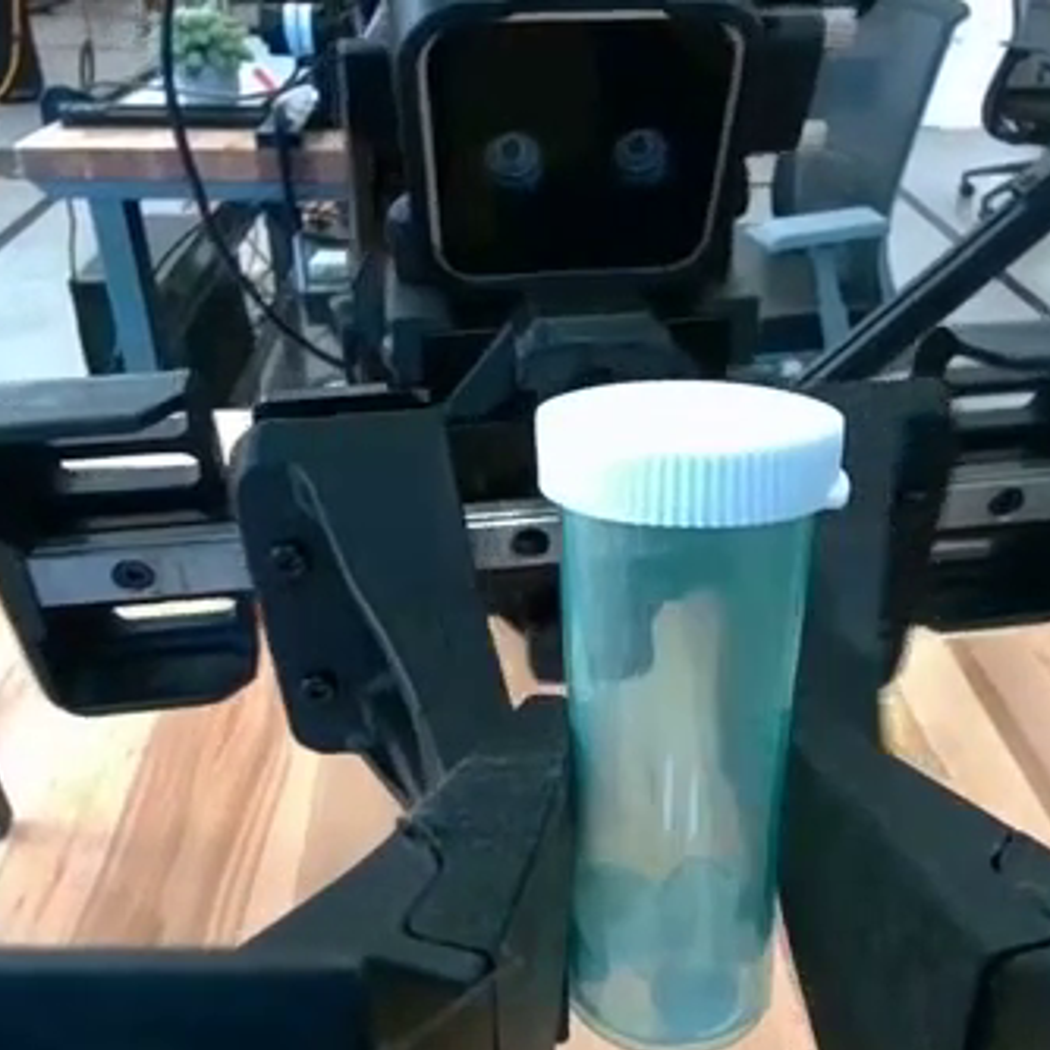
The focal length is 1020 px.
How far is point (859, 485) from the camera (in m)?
0.139
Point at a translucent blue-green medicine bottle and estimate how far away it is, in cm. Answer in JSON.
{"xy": [690, 466], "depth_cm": 8.1}
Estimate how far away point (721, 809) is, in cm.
9.3
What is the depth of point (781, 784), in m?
0.094
